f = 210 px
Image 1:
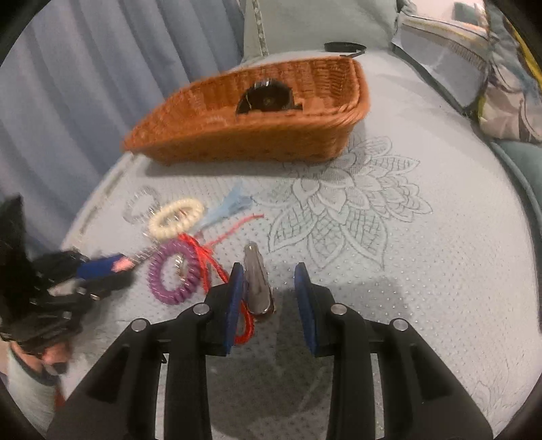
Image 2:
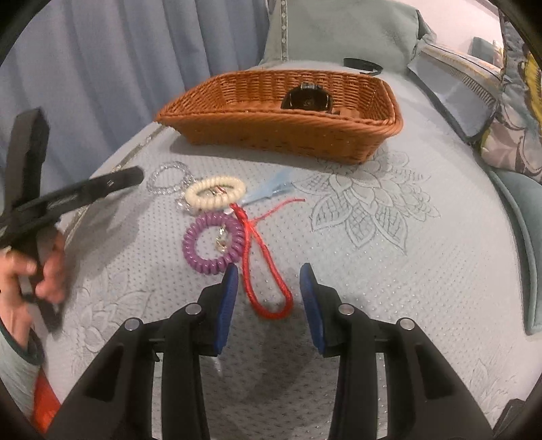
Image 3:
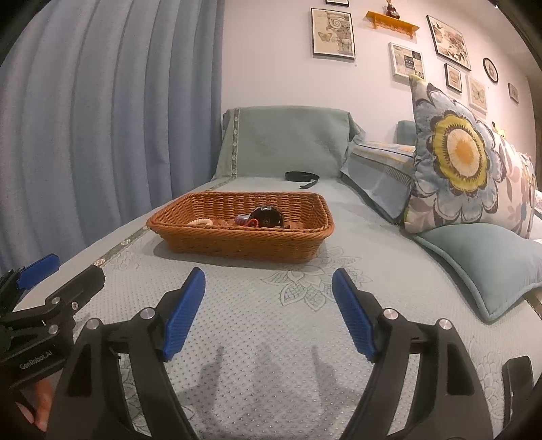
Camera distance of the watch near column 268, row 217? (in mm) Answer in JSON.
{"answer_mm": 347}
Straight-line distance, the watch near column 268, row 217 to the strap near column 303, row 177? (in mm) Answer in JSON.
{"answer_mm": 778}
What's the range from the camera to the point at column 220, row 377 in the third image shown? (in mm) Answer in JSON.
{"answer_mm": 134}
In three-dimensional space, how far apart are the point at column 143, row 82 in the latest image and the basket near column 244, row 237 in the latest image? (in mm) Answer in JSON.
{"answer_mm": 735}
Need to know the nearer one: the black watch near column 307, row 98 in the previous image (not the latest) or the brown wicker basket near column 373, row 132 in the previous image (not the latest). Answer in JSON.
{"answer": "brown wicker basket"}
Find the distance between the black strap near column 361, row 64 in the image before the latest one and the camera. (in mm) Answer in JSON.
{"answer_mm": 659}
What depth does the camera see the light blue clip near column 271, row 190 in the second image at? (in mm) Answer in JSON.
{"answer_mm": 190}
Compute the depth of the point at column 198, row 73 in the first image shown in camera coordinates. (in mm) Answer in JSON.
{"answer_mm": 655}
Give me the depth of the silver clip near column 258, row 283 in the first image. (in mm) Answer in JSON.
{"answer_mm": 124}
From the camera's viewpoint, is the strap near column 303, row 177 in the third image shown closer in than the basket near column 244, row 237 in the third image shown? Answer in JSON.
{"answer": false}
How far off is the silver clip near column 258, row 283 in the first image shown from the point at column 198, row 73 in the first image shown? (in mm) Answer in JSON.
{"answer_mm": 871}
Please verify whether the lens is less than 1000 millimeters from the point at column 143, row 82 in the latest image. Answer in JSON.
{"answer": true}
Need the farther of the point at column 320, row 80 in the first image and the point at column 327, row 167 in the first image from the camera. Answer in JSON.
{"answer": "point at column 320, row 80 in the first image"}
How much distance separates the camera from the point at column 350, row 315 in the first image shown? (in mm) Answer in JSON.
{"answer_mm": 73}
